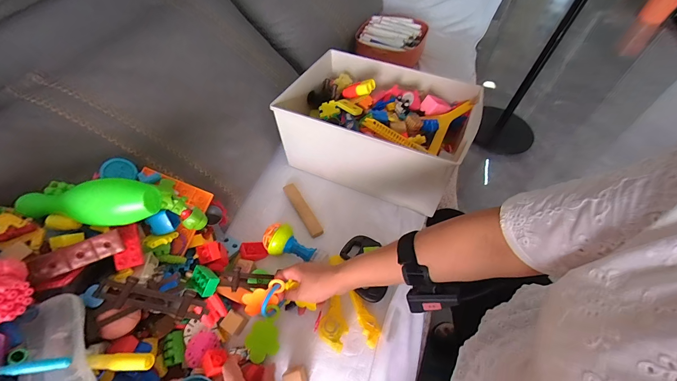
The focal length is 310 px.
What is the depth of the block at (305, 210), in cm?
68.5
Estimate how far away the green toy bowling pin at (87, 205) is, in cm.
43.0
